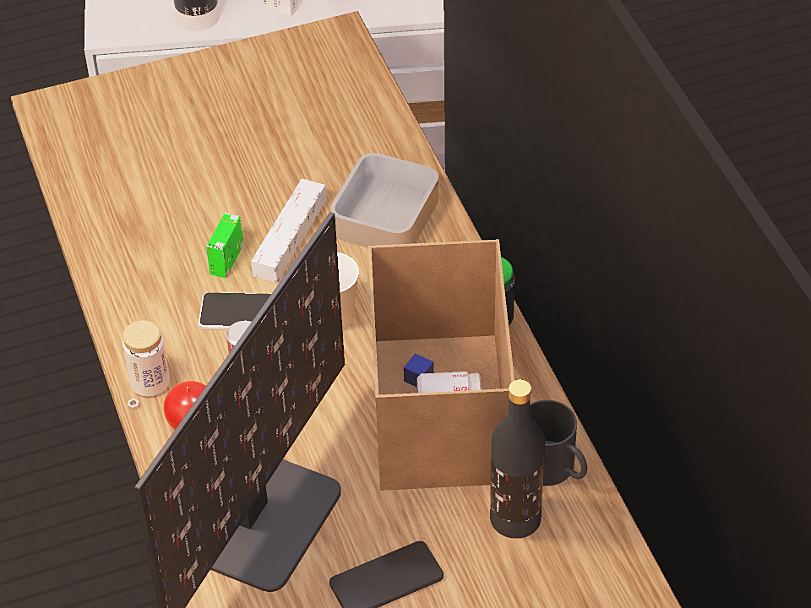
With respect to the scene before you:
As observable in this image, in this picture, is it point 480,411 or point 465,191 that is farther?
point 465,191

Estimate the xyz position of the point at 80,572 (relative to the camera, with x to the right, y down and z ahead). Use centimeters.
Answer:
(-60.9, 50.4, 374.7)

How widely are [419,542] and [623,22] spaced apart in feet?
2.707

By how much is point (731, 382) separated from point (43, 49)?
2.380m

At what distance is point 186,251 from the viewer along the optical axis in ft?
11.000

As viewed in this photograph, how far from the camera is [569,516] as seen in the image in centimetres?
297.0

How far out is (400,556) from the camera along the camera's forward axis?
2918 millimetres

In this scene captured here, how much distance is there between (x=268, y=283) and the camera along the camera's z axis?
3300 millimetres

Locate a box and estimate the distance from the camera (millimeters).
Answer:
(289,230), 3326 millimeters

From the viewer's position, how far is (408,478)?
2.990m

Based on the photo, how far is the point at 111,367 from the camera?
10.445 ft

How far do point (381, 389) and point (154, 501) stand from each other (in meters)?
0.649

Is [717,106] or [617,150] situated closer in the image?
[617,150]

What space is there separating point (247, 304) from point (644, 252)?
651mm

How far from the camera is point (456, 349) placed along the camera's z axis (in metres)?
3.191

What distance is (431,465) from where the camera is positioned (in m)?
2.970

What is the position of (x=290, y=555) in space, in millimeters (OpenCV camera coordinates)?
(-168, 367, 2921)

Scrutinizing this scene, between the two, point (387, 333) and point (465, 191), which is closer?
point (387, 333)

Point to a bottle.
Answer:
(517, 468)
